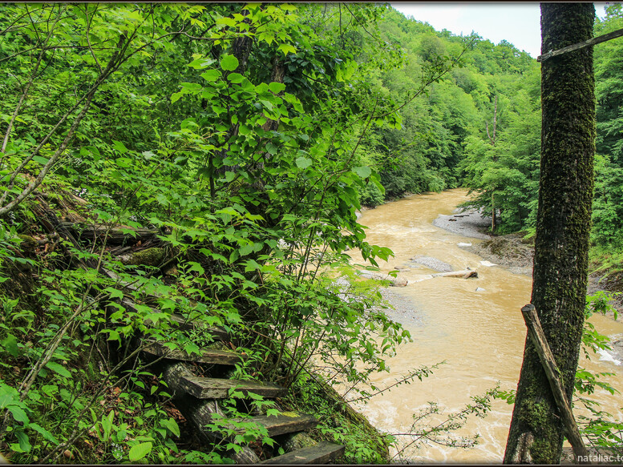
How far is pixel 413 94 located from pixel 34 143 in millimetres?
2596

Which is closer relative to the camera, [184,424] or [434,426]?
[184,424]

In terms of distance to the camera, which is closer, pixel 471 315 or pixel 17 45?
pixel 17 45

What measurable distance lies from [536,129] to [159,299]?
2138 cm

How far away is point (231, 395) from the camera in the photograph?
6.85 ft

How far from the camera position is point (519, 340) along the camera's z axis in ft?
25.7

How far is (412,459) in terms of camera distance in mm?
4255

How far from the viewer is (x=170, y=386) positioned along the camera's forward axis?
2349mm

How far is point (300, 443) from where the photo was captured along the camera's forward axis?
236 centimetres

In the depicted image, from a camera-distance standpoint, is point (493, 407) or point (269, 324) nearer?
point (269, 324)

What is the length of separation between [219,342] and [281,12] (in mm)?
2400

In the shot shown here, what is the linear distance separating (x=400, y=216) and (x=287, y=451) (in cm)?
2194

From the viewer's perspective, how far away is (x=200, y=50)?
4825 mm

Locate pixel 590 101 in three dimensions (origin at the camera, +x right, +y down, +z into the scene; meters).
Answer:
(1.95, -0.92, 2.35)

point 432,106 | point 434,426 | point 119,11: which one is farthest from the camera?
point 432,106

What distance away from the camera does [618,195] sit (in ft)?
41.3

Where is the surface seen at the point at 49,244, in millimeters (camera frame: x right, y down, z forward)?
(-2074, 89, 2832)

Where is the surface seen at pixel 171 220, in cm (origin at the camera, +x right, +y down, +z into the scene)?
(-101, -9, 257)

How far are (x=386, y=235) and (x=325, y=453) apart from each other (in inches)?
655

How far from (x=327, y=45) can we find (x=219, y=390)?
356 cm

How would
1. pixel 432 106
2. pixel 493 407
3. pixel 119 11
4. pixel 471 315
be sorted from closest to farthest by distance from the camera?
pixel 119 11 < pixel 493 407 < pixel 471 315 < pixel 432 106

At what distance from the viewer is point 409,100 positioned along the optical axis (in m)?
2.87

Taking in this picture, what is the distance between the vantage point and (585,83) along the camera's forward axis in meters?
2.32
